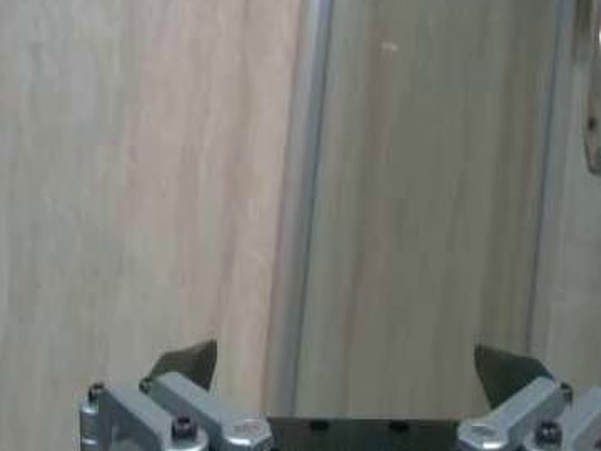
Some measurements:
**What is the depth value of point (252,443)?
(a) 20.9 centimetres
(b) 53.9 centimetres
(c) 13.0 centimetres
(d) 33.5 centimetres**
c

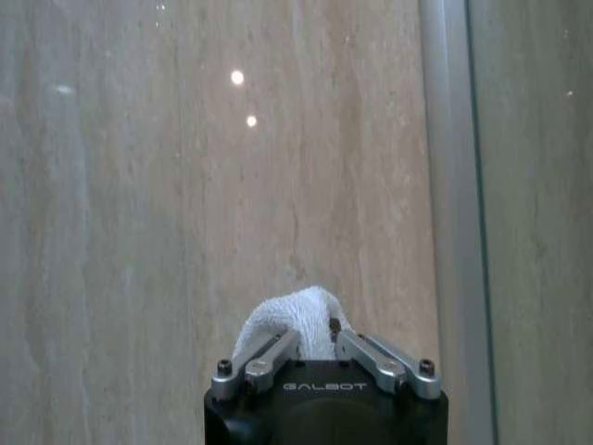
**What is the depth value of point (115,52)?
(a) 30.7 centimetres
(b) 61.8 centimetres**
a

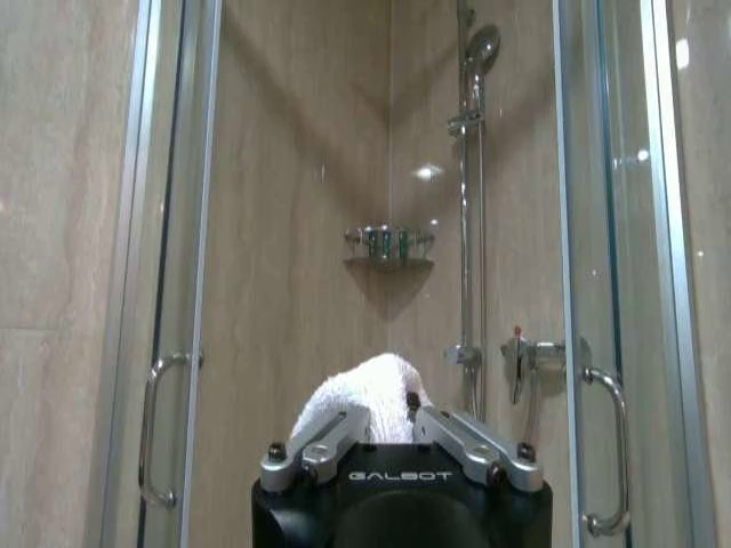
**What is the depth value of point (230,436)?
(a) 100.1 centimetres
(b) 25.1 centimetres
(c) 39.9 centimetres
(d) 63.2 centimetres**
a

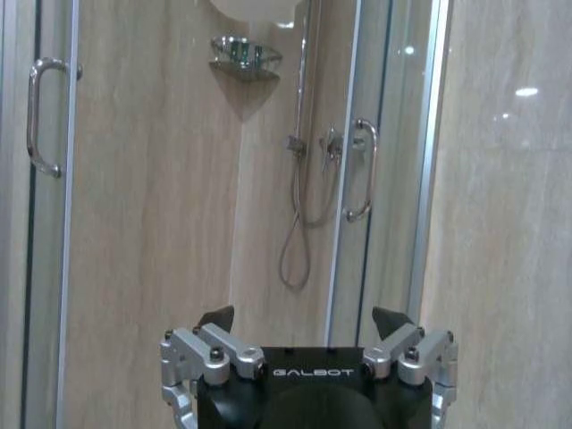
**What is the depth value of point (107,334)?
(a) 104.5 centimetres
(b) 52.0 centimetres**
a

